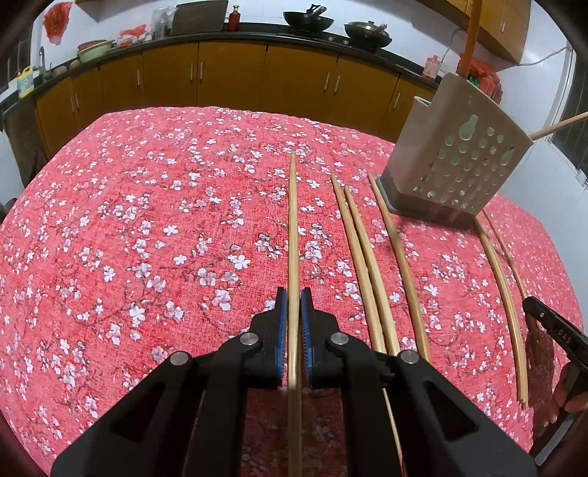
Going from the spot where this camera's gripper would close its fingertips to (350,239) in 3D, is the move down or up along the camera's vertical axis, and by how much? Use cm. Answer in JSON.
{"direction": "up", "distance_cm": 3.4}

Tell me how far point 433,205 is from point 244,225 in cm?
18.1

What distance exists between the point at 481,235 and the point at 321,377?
279 millimetres

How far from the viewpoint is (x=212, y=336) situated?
10.7 centimetres

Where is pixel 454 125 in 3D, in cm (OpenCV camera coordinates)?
(12.5, -8.8, 12.6)

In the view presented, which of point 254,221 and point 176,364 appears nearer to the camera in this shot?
point 176,364

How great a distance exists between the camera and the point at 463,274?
0.170 meters

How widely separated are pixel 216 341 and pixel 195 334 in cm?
1.2

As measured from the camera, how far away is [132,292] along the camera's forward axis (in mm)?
110

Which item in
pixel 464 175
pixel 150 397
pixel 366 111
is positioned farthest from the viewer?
pixel 366 111

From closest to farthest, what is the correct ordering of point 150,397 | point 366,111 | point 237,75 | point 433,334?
point 150,397 < point 433,334 < point 237,75 < point 366,111

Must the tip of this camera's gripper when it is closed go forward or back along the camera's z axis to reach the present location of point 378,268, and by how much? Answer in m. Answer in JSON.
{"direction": "forward", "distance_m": 0.022}

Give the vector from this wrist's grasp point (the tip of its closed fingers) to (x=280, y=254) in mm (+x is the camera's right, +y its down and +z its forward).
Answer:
(-8, -24, 19)

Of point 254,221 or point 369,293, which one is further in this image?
point 254,221

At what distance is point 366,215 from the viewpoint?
0.193 m

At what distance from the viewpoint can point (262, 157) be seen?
22.0 cm

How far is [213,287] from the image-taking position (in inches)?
4.93

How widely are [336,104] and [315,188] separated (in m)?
1.206

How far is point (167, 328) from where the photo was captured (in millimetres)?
103

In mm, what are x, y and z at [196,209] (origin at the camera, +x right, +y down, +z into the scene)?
(-74, -22, 160)

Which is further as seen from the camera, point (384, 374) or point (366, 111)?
point (366, 111)

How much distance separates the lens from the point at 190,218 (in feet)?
0.507

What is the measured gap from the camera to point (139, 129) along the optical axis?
0.230 metres

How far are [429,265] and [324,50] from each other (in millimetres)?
1236

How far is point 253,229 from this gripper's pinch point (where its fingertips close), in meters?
0.058

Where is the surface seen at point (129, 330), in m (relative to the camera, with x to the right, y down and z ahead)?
(-0.093, 0.052, 0.096)

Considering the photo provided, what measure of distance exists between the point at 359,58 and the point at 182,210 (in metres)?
1.287
